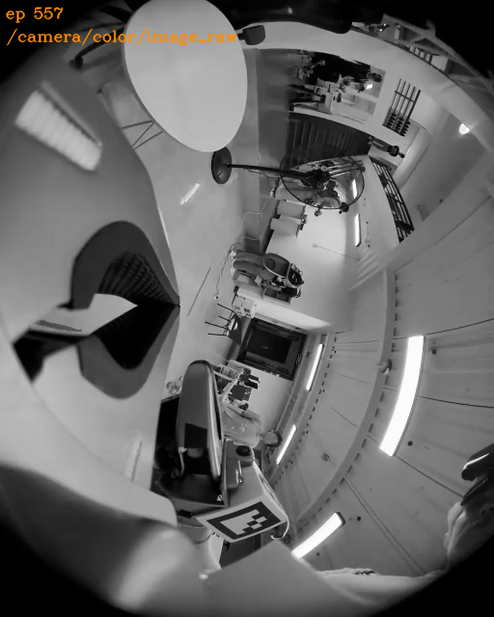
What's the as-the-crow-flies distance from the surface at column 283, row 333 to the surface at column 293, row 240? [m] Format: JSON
{"value_m": 2.91}
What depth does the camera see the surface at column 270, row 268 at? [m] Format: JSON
{"value_m": 2.27}
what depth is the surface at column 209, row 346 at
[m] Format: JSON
{"value_m": 2.88}
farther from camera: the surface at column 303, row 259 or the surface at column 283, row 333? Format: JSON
{"value": "surface at column 283, row 333"}
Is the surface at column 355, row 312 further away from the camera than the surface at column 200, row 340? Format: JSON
{"value": true}
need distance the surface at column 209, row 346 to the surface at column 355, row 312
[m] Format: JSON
{"value_m": 3.41}
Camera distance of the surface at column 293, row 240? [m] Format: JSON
{"value_m": 3.53}
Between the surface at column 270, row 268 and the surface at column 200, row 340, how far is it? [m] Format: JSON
{"value_m": 1.68}
